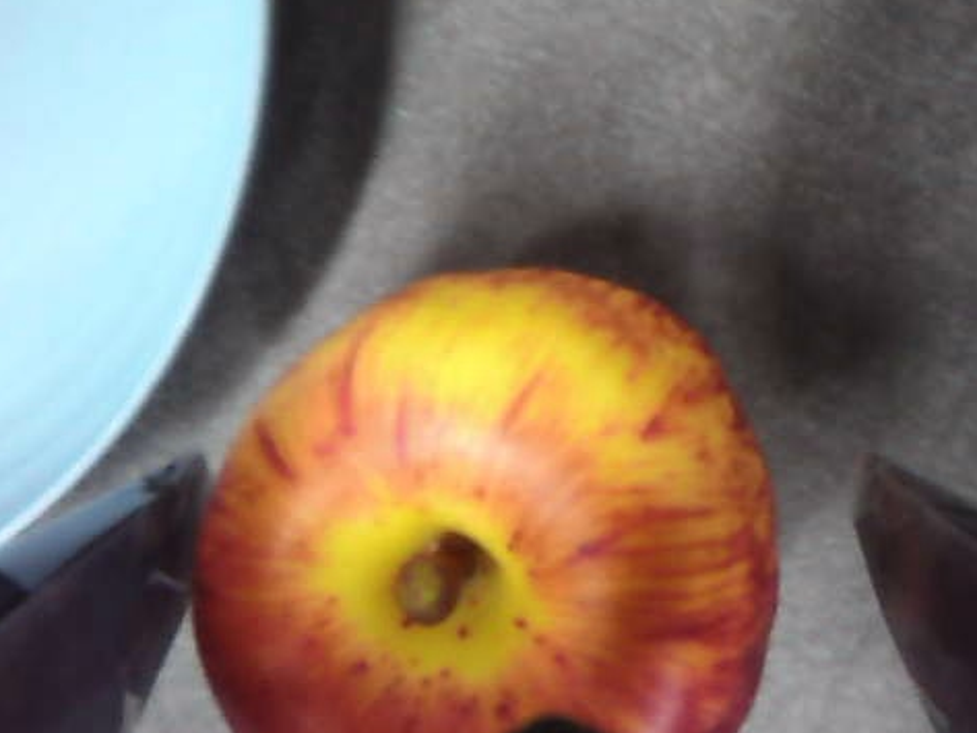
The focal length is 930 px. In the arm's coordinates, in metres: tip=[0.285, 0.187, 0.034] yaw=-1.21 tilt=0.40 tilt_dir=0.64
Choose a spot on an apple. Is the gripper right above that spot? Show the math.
Apple: pixel (492, 531)
Going straight down, the gripper lands at: (538, 480)
Offset right in the picture ≈ -0.001 m
Offset up in the picture ≈ 0.001 m
Picture right, in the arm's axes = (cos(yaw), sin(yaw)) = (cos(-1.21), sin(-1.21)) = (0.353, -0.936)
Picture up, in the arm's axes = (-sin(yaw), cos(yaw)) = (0.936, 0.353)
Move = offset right × picture right + offset up × picture up = -0.001 × (0.353, -0.936) + 0.001 × (0.936, 0.353) = (0.001, 0.001) m
Goal = tip + move = (0.285, 0.187) + (0.001, 0.001) = (0.286, 0.188) m
Length of the move = √(0.001² + 0.001²) = 0.001 m
Lined up (within 0.02 m)? 0.001 < 0.02, so yes
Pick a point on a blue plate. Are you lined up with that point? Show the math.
Blue plate: pixel (27, 160)
Going straight down, the gripper lands at: (538, 480)
Offset right in the picture ≈ -0.094 m
Offset up in the picture ≈ 0.049 m
Picture right, in the arm's axes = (cos(yaw), sin(yaw)) = (cos(-1.21), sin(-1.21)) = (0.353, -0.936)
Picture up, in the arm's axes = (-sin(yaw), cos(yaw)) = (0.936, 0.353)
Move = offset right × picture right + offset up × picture up = -0.094 × (0.353, -0.936) + 0.049 × (0.936, 0.353) = (0.013, 0.105) m
Goal = tip + move = (0.285, 0.187) + (0.013, 0.105) = (0.298, 0.292) m
Length of the move = √(0.013² + 0.105²) = 0.106 m
Lined up (within 0.02 m)? 0.106 ≥ 0.02, so no
